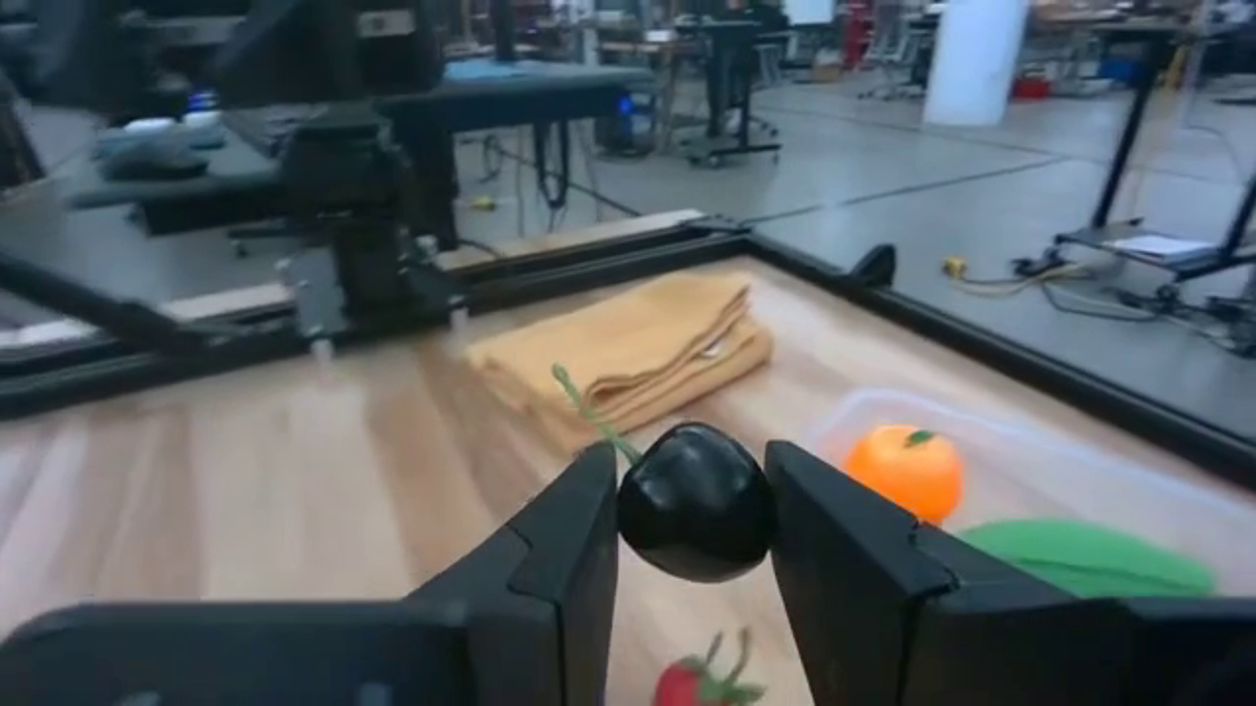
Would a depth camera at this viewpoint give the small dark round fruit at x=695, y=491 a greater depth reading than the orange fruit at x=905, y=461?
no
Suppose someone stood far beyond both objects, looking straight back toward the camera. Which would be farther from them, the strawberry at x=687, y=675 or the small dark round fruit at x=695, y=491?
the small dark round fruit
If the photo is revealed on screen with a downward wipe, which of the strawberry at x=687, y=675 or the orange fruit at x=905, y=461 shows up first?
the orange fruit
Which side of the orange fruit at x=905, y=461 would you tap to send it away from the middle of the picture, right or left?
left
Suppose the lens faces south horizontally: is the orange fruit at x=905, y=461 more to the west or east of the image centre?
west
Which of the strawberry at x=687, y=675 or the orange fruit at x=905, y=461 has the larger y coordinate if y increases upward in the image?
the orange fruit
